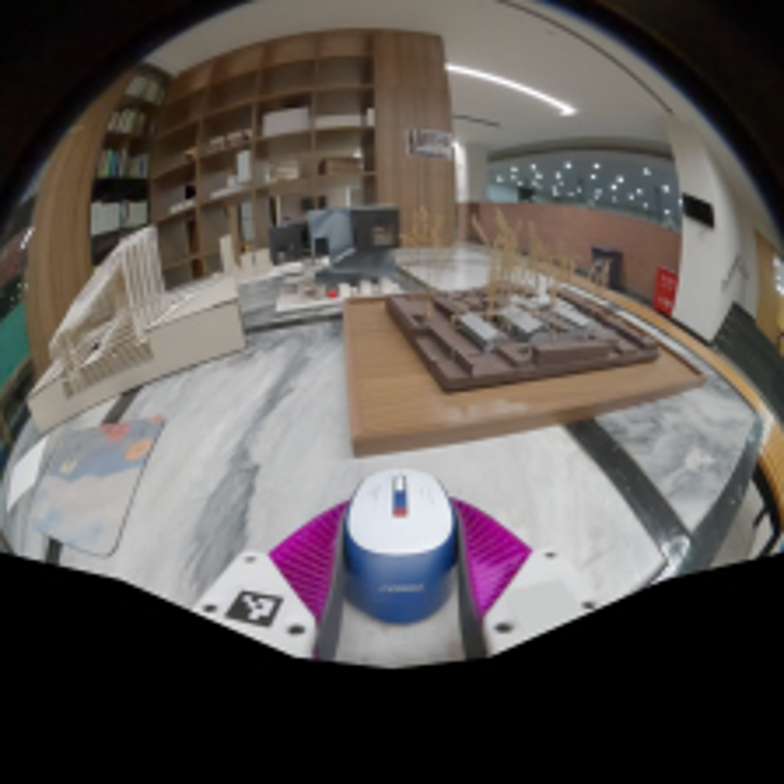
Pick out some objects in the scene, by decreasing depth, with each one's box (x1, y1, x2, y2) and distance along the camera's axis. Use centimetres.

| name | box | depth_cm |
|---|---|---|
| black computer monitor | [270, 220, 312, 262] | 63.2 |
| black computer monitor | [350, 206, 399, 252] | 56.2 |
| brown architectural model | [385, 214, 658, 392] | 36.8 |
| wooden board | [343, 298, 704, 455] | 30.1 |

